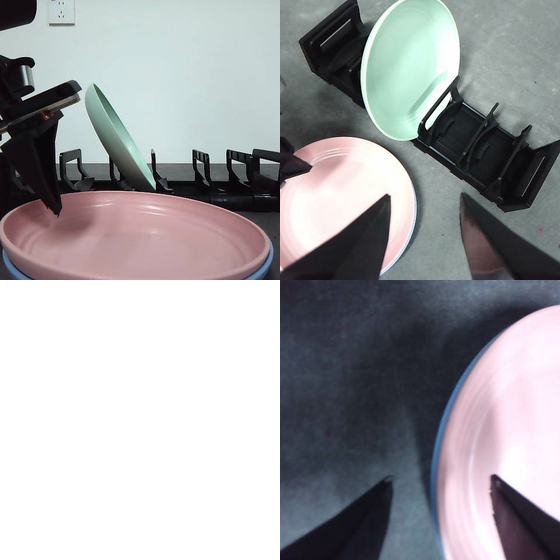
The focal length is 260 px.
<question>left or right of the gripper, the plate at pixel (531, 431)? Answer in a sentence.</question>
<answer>With the gripper as reference, the plate at pixel (531, 431) sits to the right.</answer>
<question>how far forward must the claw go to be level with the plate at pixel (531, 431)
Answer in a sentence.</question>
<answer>The forward offset of the plate at pixel (531, 431) from the gripper's fingertips along the tool axis is 5.6 centimetres.</answer>
